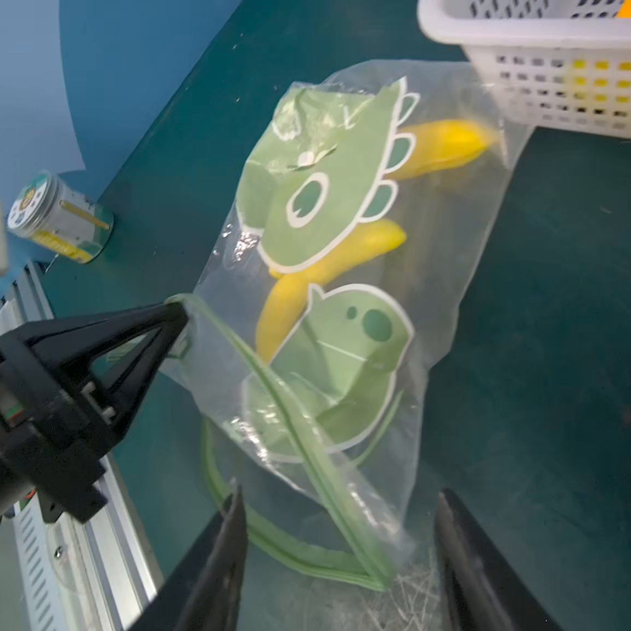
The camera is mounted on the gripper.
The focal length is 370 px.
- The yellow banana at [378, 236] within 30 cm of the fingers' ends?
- Yes.
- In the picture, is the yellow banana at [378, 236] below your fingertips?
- No.
